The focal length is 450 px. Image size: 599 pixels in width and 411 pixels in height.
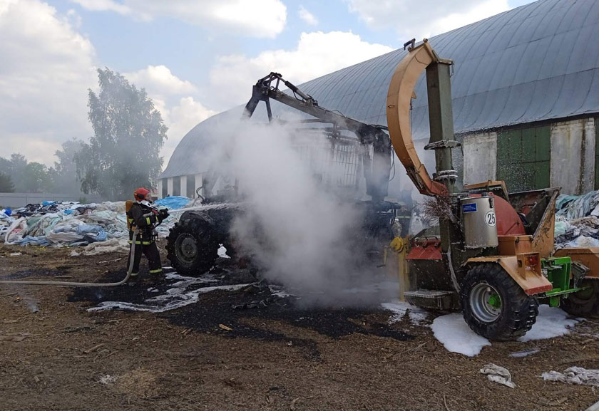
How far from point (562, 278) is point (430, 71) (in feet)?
8.86

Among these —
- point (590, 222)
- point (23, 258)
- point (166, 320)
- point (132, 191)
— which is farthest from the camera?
point (132, 191)

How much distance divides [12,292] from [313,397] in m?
5.97

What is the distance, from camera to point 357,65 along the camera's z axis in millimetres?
22906

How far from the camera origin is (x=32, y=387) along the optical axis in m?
3.26

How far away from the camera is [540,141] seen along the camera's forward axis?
13047 millimetres

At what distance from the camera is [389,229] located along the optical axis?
7.25 meters

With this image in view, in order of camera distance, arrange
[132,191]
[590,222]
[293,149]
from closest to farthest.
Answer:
[293,149]
[590,222]
[132,191]

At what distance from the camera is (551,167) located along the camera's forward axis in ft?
42.6

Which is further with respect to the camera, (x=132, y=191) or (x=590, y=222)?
(x=132, y=191)

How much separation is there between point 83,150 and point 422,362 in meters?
42.3

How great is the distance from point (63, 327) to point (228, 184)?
12.8 feet

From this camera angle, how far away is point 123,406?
9.73ft

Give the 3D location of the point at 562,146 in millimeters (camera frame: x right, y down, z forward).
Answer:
(7446, -1673, 12609)

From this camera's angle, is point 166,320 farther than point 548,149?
No

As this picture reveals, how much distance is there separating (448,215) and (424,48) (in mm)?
1903

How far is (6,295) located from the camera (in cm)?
666

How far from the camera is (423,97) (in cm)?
1625

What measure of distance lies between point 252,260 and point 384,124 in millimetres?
11614

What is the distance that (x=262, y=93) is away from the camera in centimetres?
801

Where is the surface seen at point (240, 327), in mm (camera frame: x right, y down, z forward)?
(-642, 1330, 4867)

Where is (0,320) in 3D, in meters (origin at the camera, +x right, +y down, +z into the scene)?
(-3.53, 1.35, 5.26)

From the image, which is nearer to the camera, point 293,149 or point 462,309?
point 462,309
